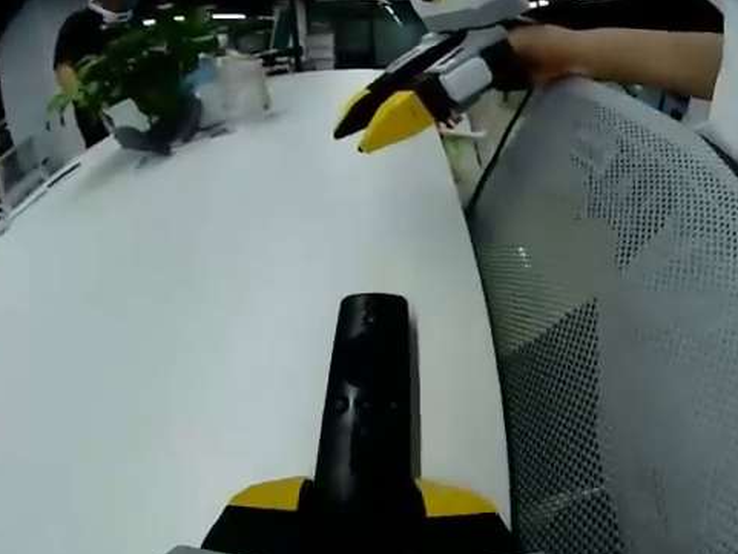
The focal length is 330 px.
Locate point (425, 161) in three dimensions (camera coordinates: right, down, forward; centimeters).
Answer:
(6.7, -13.8, 36.6)

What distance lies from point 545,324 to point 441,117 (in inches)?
5.61

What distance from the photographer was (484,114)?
1121 millimetres

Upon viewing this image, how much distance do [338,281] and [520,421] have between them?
14.3 centimetres

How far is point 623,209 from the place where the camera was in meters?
0.14

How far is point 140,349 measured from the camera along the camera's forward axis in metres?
0.17

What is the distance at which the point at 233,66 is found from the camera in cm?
46.5

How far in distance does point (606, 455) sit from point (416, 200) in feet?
0.82

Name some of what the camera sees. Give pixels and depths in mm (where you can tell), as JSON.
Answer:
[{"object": "mesh chair", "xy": [655, 353]}, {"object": "bench", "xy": [164, 321], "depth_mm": 183}, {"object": "potted plant", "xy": [141, 69]}, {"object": "remote control", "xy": [367, 444], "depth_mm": 106}]

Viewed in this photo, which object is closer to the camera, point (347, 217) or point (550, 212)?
point (550, 212)

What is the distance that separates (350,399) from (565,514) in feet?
0.43

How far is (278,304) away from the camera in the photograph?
0.632 ft

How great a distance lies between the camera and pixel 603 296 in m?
0.14

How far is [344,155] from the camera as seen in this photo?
0.38 m

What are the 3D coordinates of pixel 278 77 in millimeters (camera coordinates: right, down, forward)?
(-393, -910, 1220)

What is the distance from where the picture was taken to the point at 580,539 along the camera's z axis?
0.10 meters

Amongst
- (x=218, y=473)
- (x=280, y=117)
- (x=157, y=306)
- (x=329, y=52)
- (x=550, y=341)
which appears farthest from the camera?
(x=329, y=52)

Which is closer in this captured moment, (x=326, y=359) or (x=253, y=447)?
(x=253, y=447)
